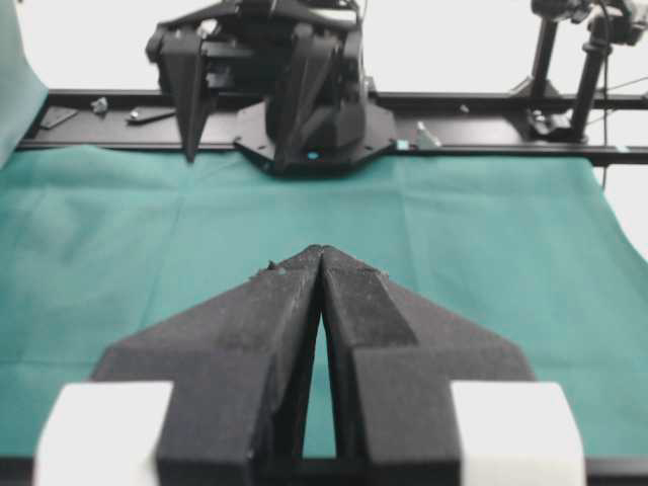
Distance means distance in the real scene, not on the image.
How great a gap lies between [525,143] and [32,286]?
1.754ft

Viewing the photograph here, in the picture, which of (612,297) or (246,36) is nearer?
(246,36)

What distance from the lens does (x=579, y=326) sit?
515 mm

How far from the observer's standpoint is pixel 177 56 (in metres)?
0.371

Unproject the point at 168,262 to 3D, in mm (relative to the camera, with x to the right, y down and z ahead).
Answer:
(-123, 21, 551)

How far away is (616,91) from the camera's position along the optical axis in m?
0.830

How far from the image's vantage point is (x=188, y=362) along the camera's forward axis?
0.060 metres

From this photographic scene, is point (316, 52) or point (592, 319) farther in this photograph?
point (592, 319)

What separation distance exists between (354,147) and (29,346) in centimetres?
37.2

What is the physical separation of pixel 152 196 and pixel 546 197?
1.275ft

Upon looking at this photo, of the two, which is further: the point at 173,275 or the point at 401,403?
the point at 173,275

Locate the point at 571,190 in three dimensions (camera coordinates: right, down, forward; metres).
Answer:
(0.263, -0.048, 0.652)

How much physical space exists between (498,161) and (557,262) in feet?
0.529

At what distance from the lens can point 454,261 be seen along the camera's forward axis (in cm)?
56.4

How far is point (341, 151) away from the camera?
2.207ft

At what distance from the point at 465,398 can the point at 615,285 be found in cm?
55.2

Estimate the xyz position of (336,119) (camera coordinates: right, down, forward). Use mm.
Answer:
(25, -121, 658)

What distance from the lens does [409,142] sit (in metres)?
0.723

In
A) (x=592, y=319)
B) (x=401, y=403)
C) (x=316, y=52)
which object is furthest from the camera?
(x=592, y=319)

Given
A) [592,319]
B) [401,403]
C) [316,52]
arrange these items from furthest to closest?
[592,319] > [316,52] > [401,403]

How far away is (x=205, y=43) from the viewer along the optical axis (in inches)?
14.94

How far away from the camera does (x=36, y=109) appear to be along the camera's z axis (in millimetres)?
736

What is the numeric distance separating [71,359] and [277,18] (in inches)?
11.06
